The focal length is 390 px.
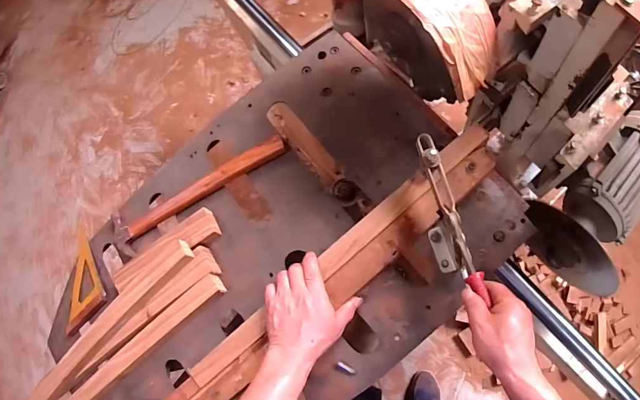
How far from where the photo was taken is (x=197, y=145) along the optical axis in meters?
0.67

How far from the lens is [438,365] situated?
1.20m

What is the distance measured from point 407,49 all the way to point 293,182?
270mm

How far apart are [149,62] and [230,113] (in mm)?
1428

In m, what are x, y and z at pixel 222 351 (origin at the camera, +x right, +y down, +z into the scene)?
(-0.151, 0.217, 0.523)

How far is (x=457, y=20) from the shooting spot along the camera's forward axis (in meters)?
0.40

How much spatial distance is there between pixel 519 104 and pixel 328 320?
19.63 inches

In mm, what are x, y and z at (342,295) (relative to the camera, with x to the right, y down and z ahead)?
(28, 130, 515)

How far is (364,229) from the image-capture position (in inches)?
20.83

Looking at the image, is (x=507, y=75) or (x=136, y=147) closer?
(x=507, y=75)

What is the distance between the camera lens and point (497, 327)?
1.202 feet

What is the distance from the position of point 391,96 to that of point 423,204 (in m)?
0.21

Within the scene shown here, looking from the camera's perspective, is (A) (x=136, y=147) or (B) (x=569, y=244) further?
(A) (x=136, y=147)

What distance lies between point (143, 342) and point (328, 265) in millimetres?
346

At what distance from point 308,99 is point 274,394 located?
0.47 metres

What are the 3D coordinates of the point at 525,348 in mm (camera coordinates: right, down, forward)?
(210, 163, 348)

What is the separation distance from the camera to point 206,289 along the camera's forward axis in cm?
56.6

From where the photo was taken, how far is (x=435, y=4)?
391 millimetres

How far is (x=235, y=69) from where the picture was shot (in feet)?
5.46

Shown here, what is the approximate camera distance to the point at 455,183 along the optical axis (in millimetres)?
530
